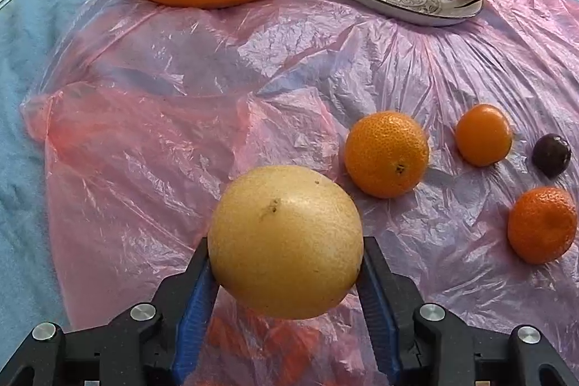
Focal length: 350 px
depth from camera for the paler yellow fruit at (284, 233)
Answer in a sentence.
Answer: By my estimate, the paler yellow fruit at (284, 233) is 9.0 cm from the camera.
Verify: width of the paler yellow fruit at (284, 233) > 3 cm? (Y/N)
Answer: Y
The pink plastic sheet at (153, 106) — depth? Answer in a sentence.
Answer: Seen from the camera, the pink plastic sheet at (153, 106) lies at a depth of 19.1 cm.
